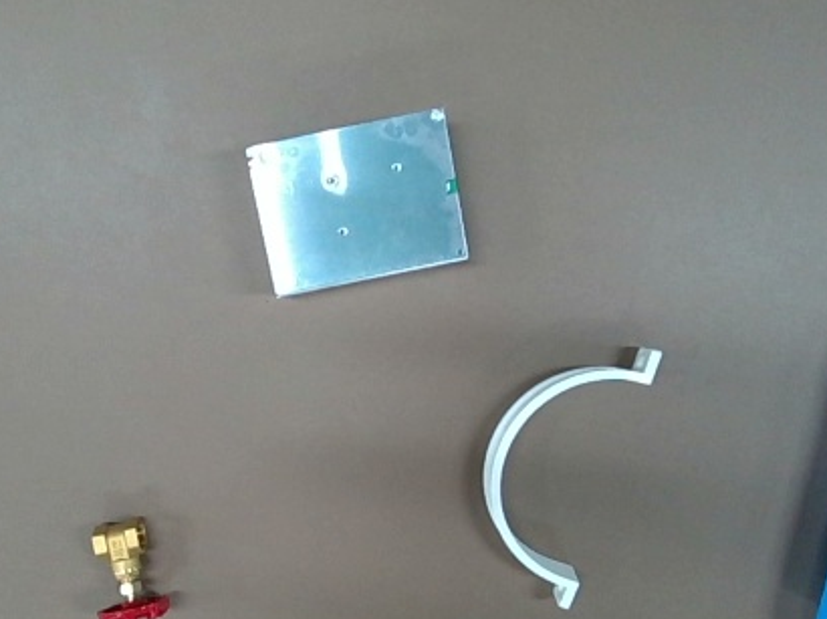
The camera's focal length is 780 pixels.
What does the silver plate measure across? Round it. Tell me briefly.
My estimate is 0.13 m.
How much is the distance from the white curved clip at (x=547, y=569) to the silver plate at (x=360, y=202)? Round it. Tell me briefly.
About 0.29 m.
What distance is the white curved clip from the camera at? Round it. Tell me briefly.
I'd say 0.57 m.
